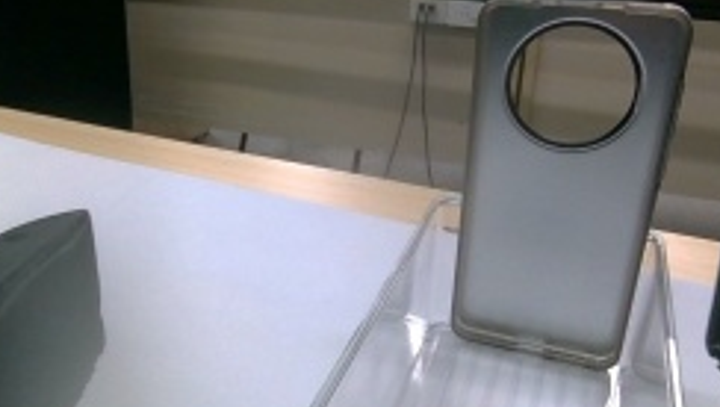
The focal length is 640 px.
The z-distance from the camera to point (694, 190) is 1.455 meters.
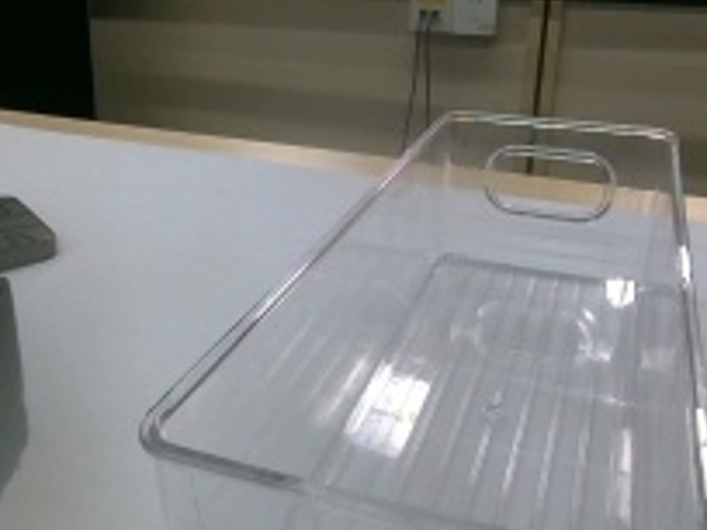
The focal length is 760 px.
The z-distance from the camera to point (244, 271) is 0.360 meters.
